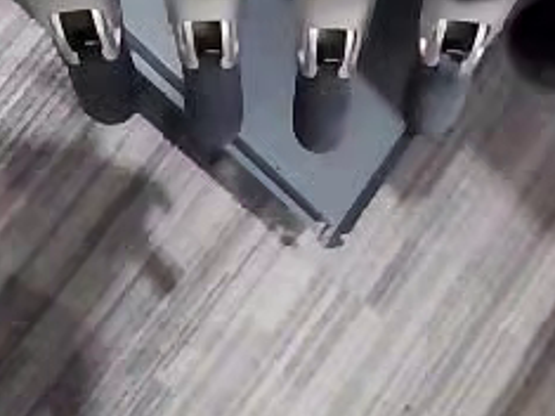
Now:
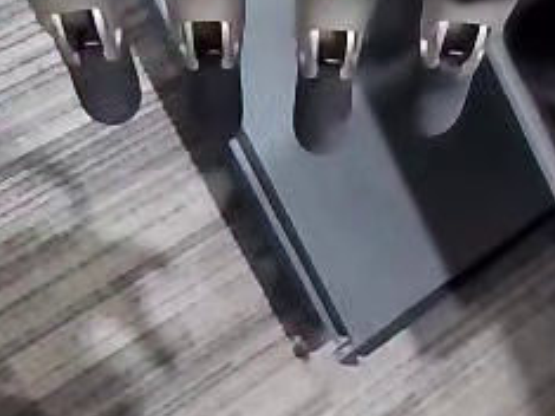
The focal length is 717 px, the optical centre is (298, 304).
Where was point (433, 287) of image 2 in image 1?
[396, 137]
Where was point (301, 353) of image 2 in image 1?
[288, 241]
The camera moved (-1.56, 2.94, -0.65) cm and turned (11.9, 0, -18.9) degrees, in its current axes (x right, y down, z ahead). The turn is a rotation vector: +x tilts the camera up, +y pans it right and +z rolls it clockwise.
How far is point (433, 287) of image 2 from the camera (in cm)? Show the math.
Same point in image 1: (396, 137)
Lens distortion: small
With the camera's turn undone = (396, 137) rotated by (-11.9, 0, 18.9) degrees = (418, 326)
Shift in y = 326 − 287 = 39 px
Pixels from centre = 326 − 304 = 22 px
Depth = (focal length × move down − pixels from centre × move ahead) ÷ shift = (717 × 2.94 − 22 × (-0.65)) ÷ 39 = (2107.98 − (-14.3)) ÷ 39 = 2122.28 ÷ 39 = 54.4 cm
